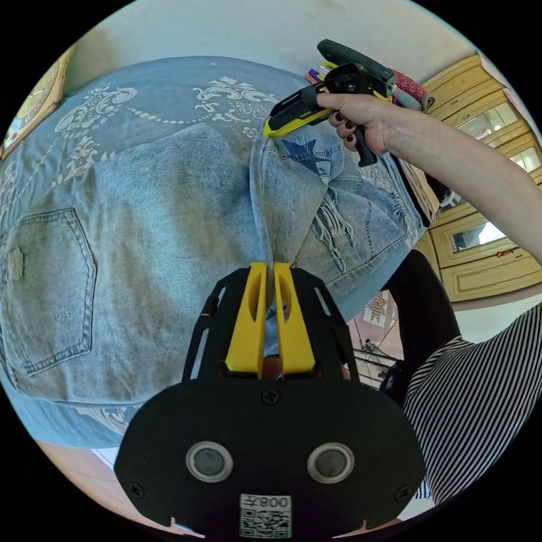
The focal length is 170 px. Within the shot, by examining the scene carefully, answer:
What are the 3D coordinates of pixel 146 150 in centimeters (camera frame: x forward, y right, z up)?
(12.2, -13.5, 13.0)

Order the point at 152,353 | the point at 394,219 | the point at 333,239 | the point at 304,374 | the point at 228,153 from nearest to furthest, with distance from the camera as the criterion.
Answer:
the point at 304,374
the point at 152,353
the point at 228,153
the point at 333,239
the point at 394,219

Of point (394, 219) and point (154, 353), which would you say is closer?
point (154, 353)

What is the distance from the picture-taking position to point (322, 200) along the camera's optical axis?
0.249 metres

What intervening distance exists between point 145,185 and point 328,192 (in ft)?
0.926

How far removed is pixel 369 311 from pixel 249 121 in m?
1.250

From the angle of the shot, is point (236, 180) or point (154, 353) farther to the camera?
point (236, 180)

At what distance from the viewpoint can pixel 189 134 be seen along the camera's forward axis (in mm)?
138

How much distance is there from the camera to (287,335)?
7.3 cm

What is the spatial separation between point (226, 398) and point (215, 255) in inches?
5.89

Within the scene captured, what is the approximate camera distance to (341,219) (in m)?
0.279

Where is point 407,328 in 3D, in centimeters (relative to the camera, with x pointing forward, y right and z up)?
(38.1, 40.1, -17.0)

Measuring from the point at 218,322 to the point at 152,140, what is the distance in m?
0.274

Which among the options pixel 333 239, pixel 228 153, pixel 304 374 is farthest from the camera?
pixel 333 239

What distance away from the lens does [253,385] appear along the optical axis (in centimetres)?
5.1

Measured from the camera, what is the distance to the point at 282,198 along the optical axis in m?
0.208

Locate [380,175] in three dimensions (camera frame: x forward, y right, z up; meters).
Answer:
(0.436, 0.364, 0.317)

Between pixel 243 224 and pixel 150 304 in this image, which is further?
pixel 243 224

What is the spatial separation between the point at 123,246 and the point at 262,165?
192 mm

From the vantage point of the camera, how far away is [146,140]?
0.518ft

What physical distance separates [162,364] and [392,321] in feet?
5.349

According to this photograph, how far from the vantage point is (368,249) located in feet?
0.975

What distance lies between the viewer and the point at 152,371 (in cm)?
12.5
